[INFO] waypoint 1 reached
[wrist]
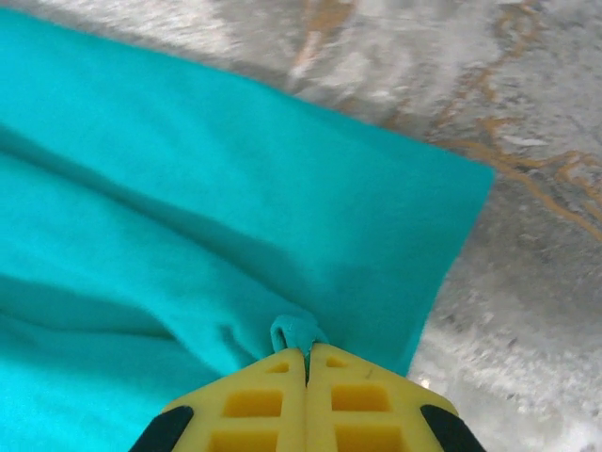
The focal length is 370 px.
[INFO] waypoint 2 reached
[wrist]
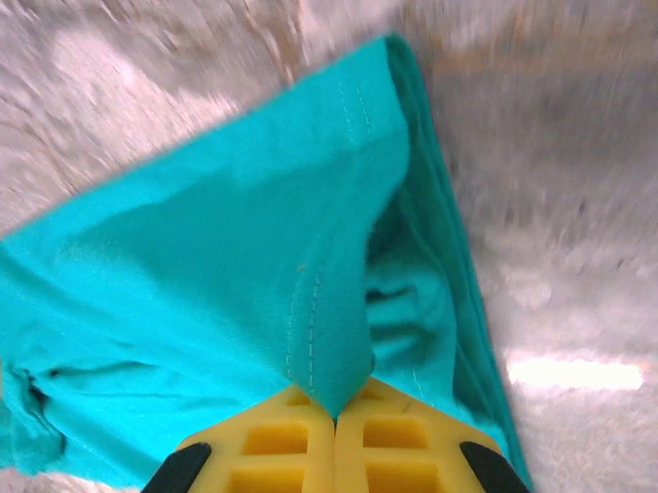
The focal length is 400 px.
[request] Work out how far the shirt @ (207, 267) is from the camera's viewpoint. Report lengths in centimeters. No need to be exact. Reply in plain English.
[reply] The shirt @ (207, 267) has a depth from the camera of 18 centimetres.
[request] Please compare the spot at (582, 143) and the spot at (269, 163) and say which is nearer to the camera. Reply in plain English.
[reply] Of the spot at (269, 163) and the spot at (582, 143), the one nearer the lens is the spot at (582, 143).
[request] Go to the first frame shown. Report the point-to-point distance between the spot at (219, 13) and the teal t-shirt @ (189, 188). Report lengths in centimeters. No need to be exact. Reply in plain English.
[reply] The estimated distance from the teal t-shirt @ (189, 188) to the spot at (219, 13) is 5 centimetres.
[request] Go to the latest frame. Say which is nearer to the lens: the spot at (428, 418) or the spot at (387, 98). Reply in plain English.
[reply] From the camera's viewpoint, the closer of the spot at (428, 418) and the spot at (387, 98) is the spot at (428, 418).
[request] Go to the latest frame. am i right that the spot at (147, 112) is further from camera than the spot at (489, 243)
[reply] Yep.
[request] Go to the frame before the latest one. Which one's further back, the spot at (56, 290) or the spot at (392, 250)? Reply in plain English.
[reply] Of the spot at (56, 290) and the spot at (392, 250), the one sitting further away is the spot at (56, 290).
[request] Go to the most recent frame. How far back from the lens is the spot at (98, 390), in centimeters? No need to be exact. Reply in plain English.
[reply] The depth of the spot at (98, 390) is 26 centimetres.
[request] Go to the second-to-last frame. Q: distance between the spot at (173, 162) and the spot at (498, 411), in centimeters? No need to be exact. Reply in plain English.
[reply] The 3D distance between the spot at (173, 162) and the spot at (498, 411) comes to 13 centimetres.
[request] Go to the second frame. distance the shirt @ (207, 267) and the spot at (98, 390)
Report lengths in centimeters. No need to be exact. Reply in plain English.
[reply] A string stretched from the shirt @ (207, 267) to the spot at (98, 390) would measure 15 centimetres.
